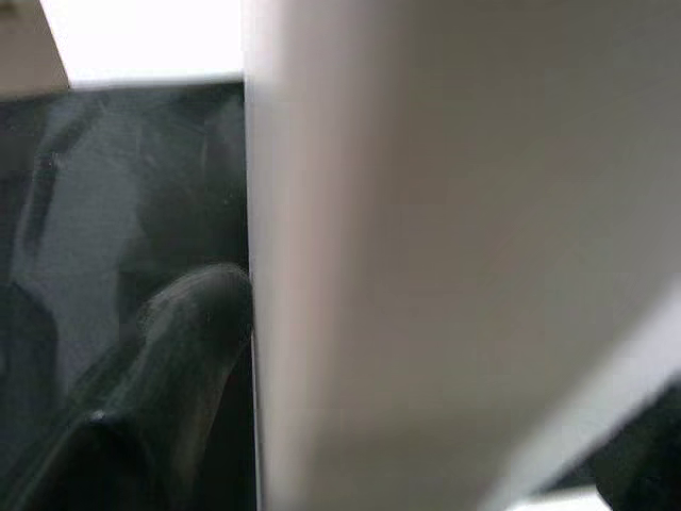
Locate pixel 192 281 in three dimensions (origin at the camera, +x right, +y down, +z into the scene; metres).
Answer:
(-0.027, 0.005, 0.076)

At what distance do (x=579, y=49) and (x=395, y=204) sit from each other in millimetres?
38

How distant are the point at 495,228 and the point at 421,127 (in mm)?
25

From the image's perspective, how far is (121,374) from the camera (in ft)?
0.186

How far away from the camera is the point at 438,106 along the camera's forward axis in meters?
0.072

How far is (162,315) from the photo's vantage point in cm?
6.9

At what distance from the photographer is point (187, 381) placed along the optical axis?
0.062 m

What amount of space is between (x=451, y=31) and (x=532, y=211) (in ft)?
0.117

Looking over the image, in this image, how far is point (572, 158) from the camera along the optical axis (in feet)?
0.245

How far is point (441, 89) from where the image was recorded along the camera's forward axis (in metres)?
0.070

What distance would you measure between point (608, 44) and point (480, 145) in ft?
0.073

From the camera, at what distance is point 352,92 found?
0.081 m

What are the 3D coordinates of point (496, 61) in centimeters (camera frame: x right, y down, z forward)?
(2.3, -2.9, 6.5)

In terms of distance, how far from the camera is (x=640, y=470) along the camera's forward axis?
6.9 cm

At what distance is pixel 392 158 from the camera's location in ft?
0.262

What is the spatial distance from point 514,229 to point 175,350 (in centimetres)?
6.4

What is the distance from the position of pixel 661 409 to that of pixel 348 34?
3.46 inches

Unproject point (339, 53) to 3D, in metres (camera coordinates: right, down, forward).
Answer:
(-0.001, -0.038, 0.082)
